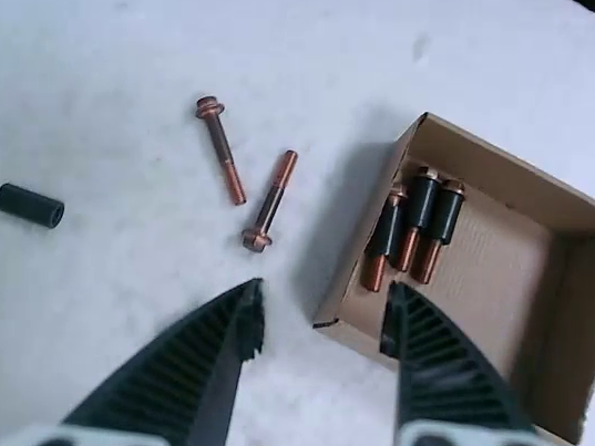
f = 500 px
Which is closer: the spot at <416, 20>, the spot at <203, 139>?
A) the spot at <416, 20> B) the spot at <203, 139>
B) the spot at <203, 139>

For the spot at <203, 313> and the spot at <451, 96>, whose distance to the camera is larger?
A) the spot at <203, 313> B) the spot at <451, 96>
B) the spot at <451, 96>

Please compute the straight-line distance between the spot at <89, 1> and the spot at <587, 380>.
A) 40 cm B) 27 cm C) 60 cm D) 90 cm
A) 40 cm

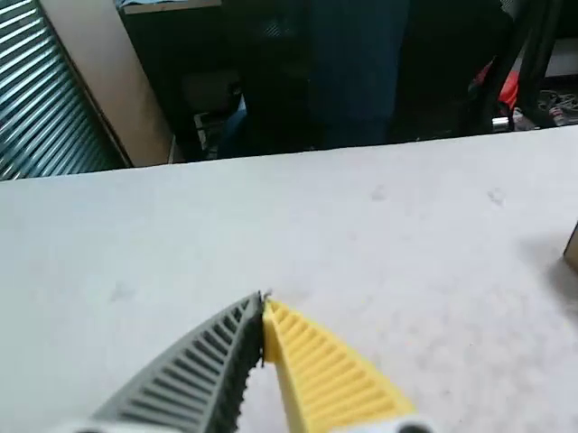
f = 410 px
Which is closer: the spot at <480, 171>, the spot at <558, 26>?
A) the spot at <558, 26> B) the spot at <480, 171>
B) the spot at <480, 171>

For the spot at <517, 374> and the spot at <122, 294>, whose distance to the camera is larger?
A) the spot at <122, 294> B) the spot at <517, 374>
A) the spot at <122, 294>

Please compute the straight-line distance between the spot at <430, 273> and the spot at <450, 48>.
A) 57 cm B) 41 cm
B) 41 cm

